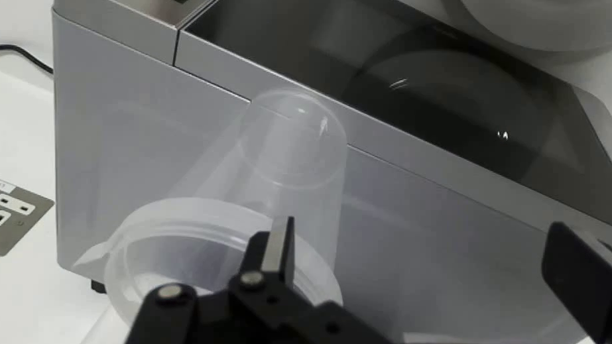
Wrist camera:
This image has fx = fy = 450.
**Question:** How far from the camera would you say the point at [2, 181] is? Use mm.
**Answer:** Along the camera's viewing axis, the point at [2, 181] is 515 millimeters out.

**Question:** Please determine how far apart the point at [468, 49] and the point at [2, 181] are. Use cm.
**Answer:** The point at [468, 49] and the point at [2, 181] are 51.7 centimeters apart.

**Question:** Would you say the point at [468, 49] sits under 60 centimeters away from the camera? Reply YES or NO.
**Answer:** YES.

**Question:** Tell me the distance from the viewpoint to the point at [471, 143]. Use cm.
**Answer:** The point at [471, 143] sits 29.9 centimeters from the camera.

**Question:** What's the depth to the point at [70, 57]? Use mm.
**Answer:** From the lens, the point at [70, 57] is about 291 millimeters away.

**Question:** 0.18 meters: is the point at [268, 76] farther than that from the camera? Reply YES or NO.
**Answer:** YES.

